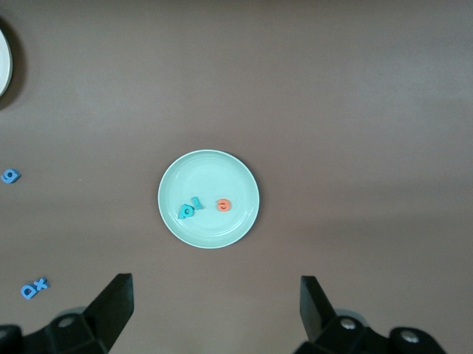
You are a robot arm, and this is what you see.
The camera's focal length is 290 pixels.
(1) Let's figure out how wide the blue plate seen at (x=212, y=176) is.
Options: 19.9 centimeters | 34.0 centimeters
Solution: 19.9 centimeters
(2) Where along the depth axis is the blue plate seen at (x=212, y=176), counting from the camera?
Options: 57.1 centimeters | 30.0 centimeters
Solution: 57.1 centimeters
